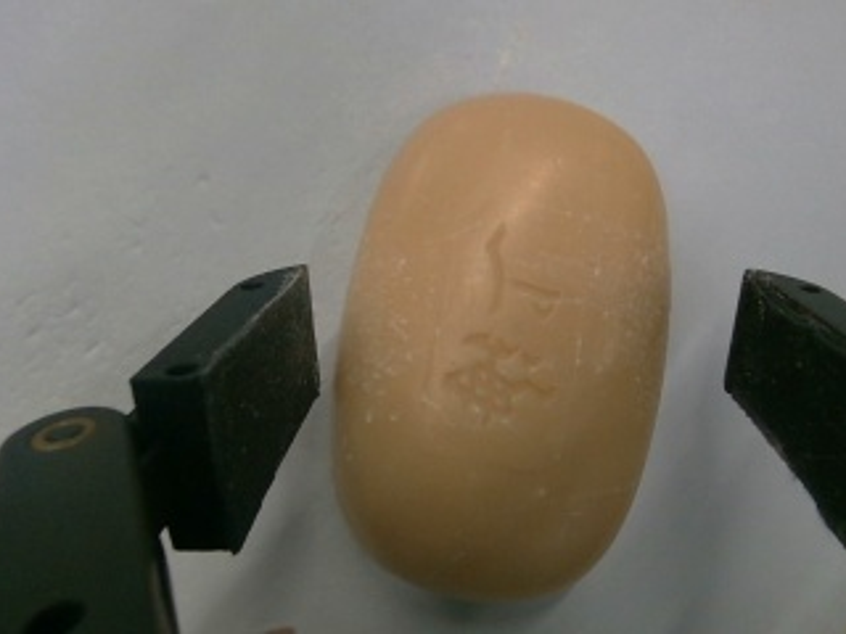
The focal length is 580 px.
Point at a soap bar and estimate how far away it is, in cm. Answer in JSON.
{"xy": [508, 313], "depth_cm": 9.5}
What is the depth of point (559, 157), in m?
0.10
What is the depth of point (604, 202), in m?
0.10
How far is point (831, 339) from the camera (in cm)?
7.9
